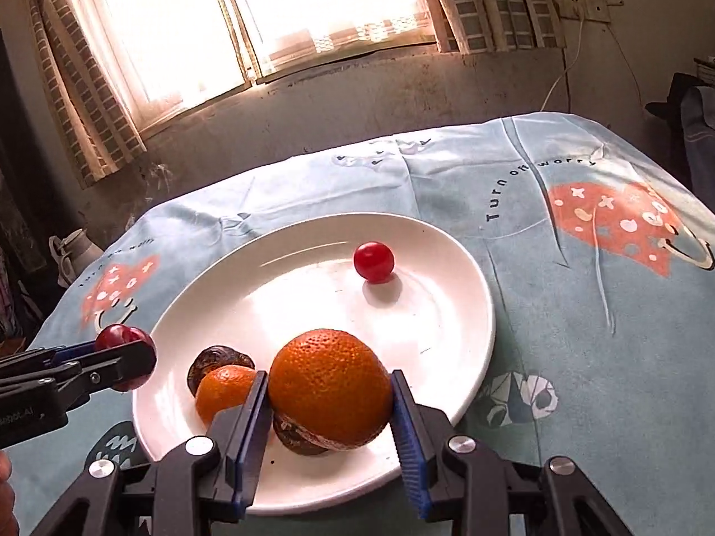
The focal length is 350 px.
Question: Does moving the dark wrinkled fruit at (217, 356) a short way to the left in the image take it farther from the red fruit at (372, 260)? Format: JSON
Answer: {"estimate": "yes"}

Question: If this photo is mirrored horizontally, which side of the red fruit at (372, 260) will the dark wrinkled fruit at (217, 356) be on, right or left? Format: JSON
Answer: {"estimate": "right"}

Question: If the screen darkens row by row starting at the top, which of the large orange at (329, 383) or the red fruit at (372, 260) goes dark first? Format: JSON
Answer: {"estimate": "the red fruit"}

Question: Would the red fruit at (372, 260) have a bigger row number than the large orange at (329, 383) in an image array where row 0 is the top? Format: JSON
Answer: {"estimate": "no"}

